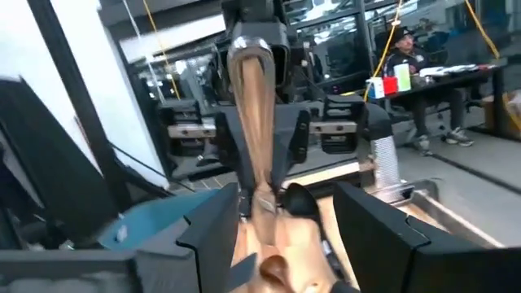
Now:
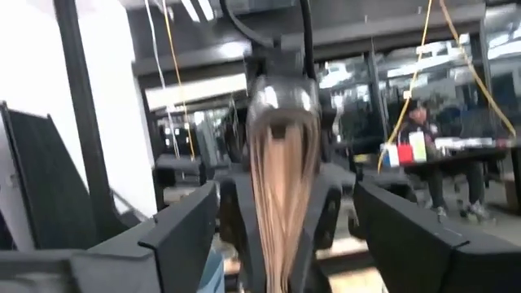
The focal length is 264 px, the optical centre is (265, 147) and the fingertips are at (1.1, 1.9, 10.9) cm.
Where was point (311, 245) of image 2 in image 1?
[286, 153]
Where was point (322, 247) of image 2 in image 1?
[299, 161]
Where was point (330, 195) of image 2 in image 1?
[301, 116]
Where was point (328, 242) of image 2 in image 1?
[302, 156]
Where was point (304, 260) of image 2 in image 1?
[281, 162]
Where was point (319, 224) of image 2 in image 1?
[293, 138]
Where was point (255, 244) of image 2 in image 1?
[245, 156]
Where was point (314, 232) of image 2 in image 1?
[289, 144]
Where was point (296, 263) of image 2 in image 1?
[274, 162]
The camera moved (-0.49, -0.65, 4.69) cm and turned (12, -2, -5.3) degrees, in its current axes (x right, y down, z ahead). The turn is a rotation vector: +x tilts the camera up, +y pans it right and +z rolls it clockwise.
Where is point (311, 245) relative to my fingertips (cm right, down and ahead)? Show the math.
Same point in image 1: (286, 153)
Lens distortion: small
Corrected for the turn = (286, 153) rotated by (-12, 2, 5.3) degrees = (293, 212)
Shift in y = 212 − 245 = -33 px
Pixels from centre = 212 − 147 = 65 px
Depth = (focal length × move down − pixels from centre × move ahead) ÷ shift = (264 × (-0.65) − 65 × 4.69) ÷ (-33) = (-171.6 − 304.85) ÷ (-33) = -476.45 ÷ (-33) = 14.4 cm
Right of the camera = (x − centre x) × depth ÷ focal length = (311 − 265) × 14.4 ÷ 264 = 2.5 cm
Down from the camera = (y − centre y) × depth ÷ focal length = (245 − 147) × 14.4 ÷ 264 = 5.3 cm
Offset = (right, down, depth) − fingertips = (2.5, 5.3, 14.4) − (1.1, 1.9, 10.9) = (1.4, 3.4, 3.5) cm
Between the fingers? no
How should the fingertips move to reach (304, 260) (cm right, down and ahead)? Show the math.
Same point in image 1: (281, 162)
Lens distortion: small
Corrected for the turn = (281, 162) rotated by (-12, 2, 5.3) degrees = (287, 221)
Shift in y = 221 − 260 = -39 px
Pixels from centre = 221 − 147 = 74 px
Depth = (focal length × move down − pixels from centre × move ahead) ÷ shift = (264 × (-0.65) − 74 × 4.69) ÷ (-39) = (-171.6 − 347.06) ÷ (-39) = -518.66 ÷ (-39) = 13.3 cm
Right of the camera = (x − centre x) × depth ÷ focal length = (304 − 265) × 13.3 ÷ 264 = 2.0 cm
Down from the camera = (y − centre y) × depth ÷ focal length = (260 − 147) × 13.3 ÷ 264 = 5.7 cm
Offset = (right, down, depth) − fingertips = (2.0, 5.7, 13.3) − (1.1, 1.9, 10.9) = (0.9, 3.8, 2.4) cm
Between the fingers? no
